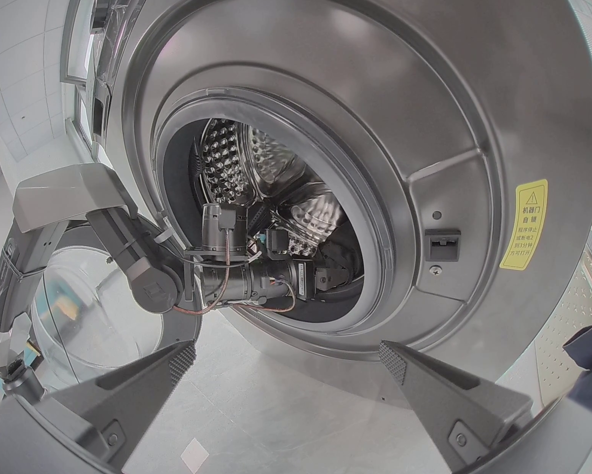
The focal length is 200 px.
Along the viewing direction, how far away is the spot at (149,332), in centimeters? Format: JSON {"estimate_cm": 30.7}
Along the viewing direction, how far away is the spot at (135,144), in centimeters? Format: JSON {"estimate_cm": 20.9}
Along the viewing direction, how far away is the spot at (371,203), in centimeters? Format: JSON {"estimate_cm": 11.5}
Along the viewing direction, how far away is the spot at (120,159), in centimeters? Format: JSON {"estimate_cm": 25.3}
